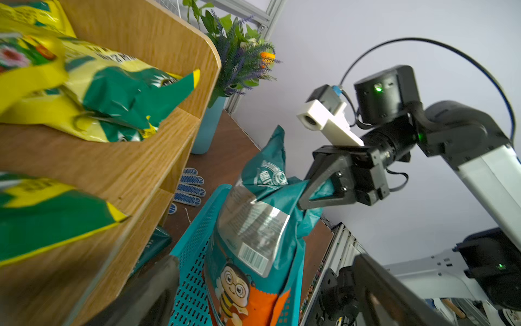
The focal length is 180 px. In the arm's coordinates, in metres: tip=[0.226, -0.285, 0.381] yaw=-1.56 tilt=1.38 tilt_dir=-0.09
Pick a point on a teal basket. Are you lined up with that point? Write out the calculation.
Teal basket: pixel (190, 313)
Going straight down, the gripper lands at: (228, 293)
Gap right in the image ≈ 0.039 m (measured in the arm's xy plane; from this camera angle, the point appears left of the landing spot)
Gap up in the image ≈ 0.053 m (measured in the arm's xy plane; from this camera angle, the point appears below the landing spot)
Image right, in the arm's axes = (cos(yaw), sin(yaw)) = (cos(-1.56), sin(-1.56)) = (0.011, -1.000)
Image up, in the arm's axes = (-sin(yaw), cos(yaw)) = (1.000, 0.011)
Move = gap right · image right + gap up · image up = 0.039 · (0.011, -1.000) + 0.053 · (1.000, 0.011) = (0.053, -0.038) m
Goal = tip + move = (0.226, -0.285) + (0.053, -0.038) = (0.279, -0.323) m
Length of the move = √(0.053² + (-0.038)²) = 0.065 m
Lined up (within 0.02 m)? 0.065 ≥ 0.02, so no
